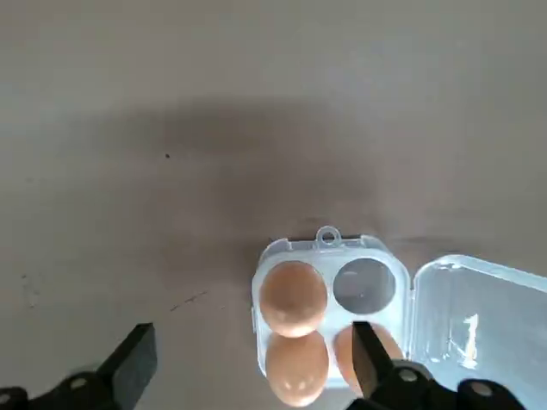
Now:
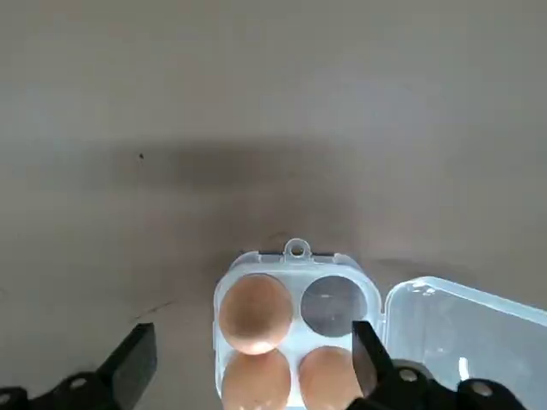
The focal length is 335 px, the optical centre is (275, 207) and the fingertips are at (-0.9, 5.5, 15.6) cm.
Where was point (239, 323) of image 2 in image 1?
[277, 308]
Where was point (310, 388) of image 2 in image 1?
[347, 364]
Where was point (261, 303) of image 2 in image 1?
[296, 289]
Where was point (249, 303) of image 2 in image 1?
[285, 290]
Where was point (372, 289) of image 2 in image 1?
[400, 269]
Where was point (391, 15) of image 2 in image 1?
out of view
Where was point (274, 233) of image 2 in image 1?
[302, 218]
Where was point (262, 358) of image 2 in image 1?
[301, 341]
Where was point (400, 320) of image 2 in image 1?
[428, 296]
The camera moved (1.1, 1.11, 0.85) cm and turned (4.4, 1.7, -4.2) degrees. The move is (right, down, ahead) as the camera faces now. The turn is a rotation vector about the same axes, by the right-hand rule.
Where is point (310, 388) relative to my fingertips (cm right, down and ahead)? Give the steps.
In image 1: (347, 364)
Lens distortion: small
Without the rotation = (347, 364) rotated by (-4.4, -1.7, 4.2) degrees = (326, 400)
Shift in x = 326 - 310 = 16 px
Pixels from centre = 326 - 275 = 51 px
Depth = (focal length · move right - pixels from centre · move ahead) / shift = (335 · 1.1 - 51 · 0.85) / 16 = (368.5 - 43.35) / 16 = 325.15 / 16 = 20.3 cm
Right of the camera ≈ 2.2 cm
Down from the camera ≈ 11.1 cm
Offset = (right, down, depth) - fingertips = (2.2, 11.1, 20.3) - (-0.9, 5.5, 15.6) = (3.1, 5.6, 4.7) cm
Would closing now pinch that exact spot? no
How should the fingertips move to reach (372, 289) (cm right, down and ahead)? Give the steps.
In image 1: (400, 269)
Lens distortion: small
Without the rotation = (400, 269) rotated by (-4.4, -1.7, 4.2) degrees = (385, 304)
Shift in y = 304 - 289 = 15 px
Pixels from centre = 304 - 207 = 97 px
Depth = (focal length · move down - pixels from centre · move ahead) / shift = (335 · 1.11 - 97 · 0.85) / 15 = (371.85 - 82.45) / 15 = 289.4 / 15 = 19.3 cm
Right of the camera = (x - centre x) · depth / focal length = (372 - 275) · 19.3 / 335 = 5.6 cm
Down from the camera = (y - centre y) · depth / focal length = (289 - 207) · 19.3 / 335 = 4.7 cm
Offset = (right, down, depth) - fingertips = (5.6, 4.7, 19.3) - (-0.9, 5.5, 15.6) = (6.5, -0.8, 3.7) cm
Would closing now pinch that exact spot? no
